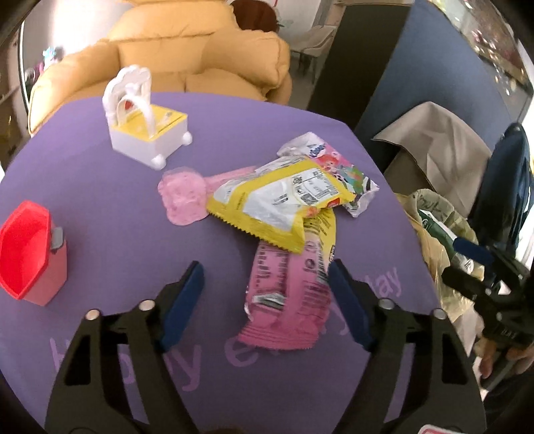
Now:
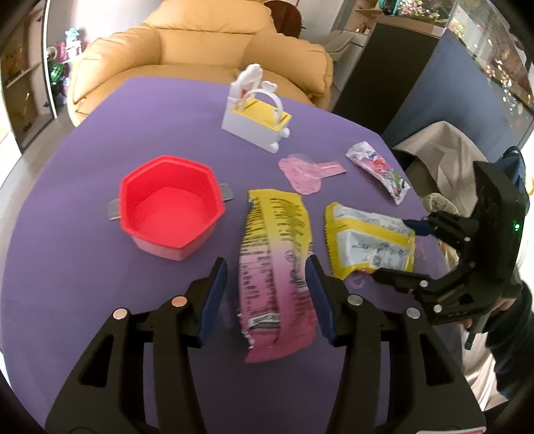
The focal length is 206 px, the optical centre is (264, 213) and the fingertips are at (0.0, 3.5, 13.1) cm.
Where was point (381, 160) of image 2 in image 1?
[333, 154]
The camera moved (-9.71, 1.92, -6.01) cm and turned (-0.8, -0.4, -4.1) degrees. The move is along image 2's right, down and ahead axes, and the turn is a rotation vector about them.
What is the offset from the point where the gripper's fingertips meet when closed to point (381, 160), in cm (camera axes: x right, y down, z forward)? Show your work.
In image 1: (333, 154)
Lens distortion: too large to triangulate
Depth ≈ 27.4 cm
Right of the camera ≈ 18.0 cm
Down from the camera ≈ -8.3 cm
From the fingertips = (right, down, depth) − fingertips = (18.0, -8.3, 27.4) − (0.0, 3.5, 13.1) = (18.0, -11.8, 14.3) cm
Between the fingers? no
